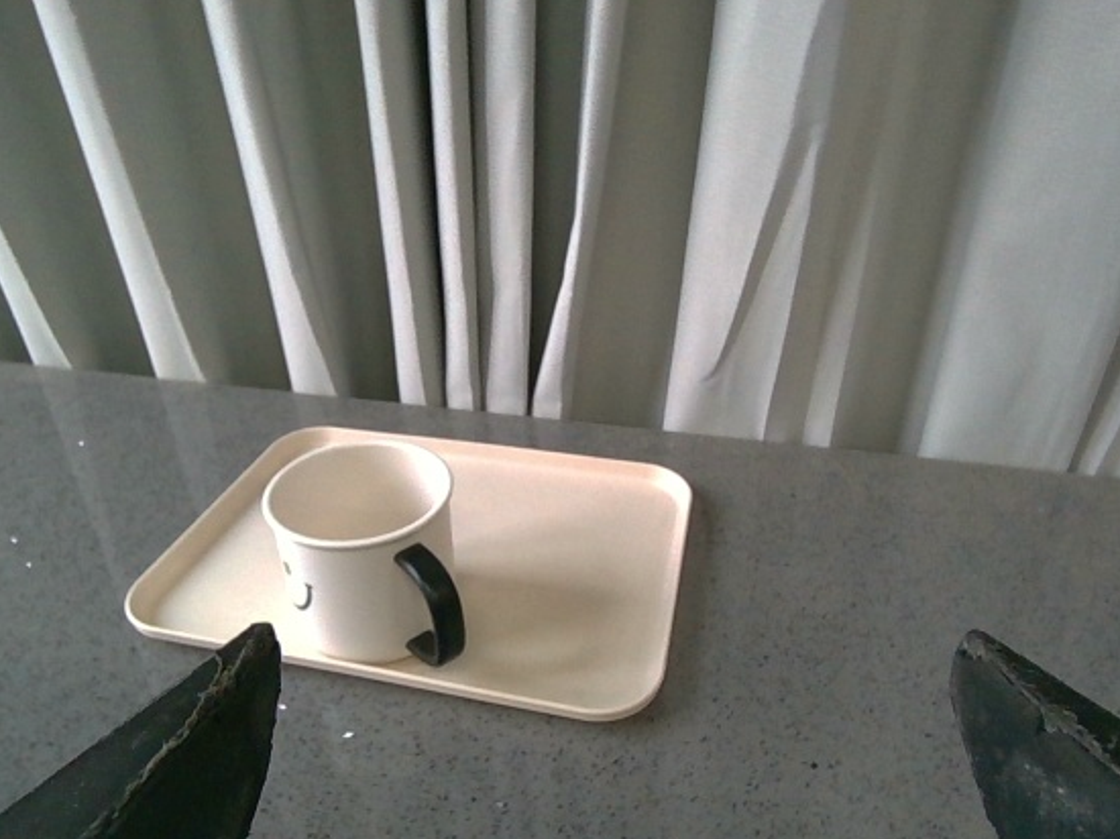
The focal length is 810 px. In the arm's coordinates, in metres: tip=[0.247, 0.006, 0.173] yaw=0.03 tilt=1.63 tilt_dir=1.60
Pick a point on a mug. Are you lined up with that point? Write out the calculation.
Mug: at (359, 548)
Where the gripper would land if lowered straight down: below the picture
Offset right in the picture ≈ -0.101 m
Offset up in the picture ≈ 0.240 m
Picture right, in the arm's axes = (cos(yaw), sin(yaw)) = (cos(0.03), sin(0.03)) = (1.000, 0.030)
Picture up, in the arm's axes = (-sin(yaw), cos(yaw)) = (-0.030, 1.000)
Move = offset right × picture right + offset up × picture up = -0.101 × (1.000, 0.030) + 0.240 × (-0.030, 1.000) = (-0.108, 0.237) m
Goal = tip + move = (0.247, 0.006) + (-0.108, 0.237) = (0.139, 0.243) m
Length of the move = √((-0.108)² + 0.237²) = 0.260 m
Lined up (within 0.02 m)? 0.260 ≥ 0.02, so no
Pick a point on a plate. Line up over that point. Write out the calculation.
Plate: at (569, 583)
Where the gripper would land if lowered straight down: below the picture
Offset right in the picture ≈ -0.003 m
Offset up in the picture ≈ 0.340 m
Picture right, in the arm's axes = (cos(yaw), sin(yaw)) = (cos(0.03), sin(0.03)) = (1.000, 0.030)
Picture up, in the arm's axes = (-sin(yaw), cos(yaw)) = (-0.030, 1.000)
Move = offset right × picture right + offset up × picture up = -0.003 × (1.000, 0.030) + 0.340 × (-0.030, 1.000) = (-0.013, 0.340) m
Goal = tip + move = (0.247, 0.006) + (-0.013, 0.340) = (0.234, 0.346) m
Length of the move = √((-0.013)² + 0.340²) = 0.340 m
Lined up already (within 0.02 m)? 0.340 ≥ 0.02, so no
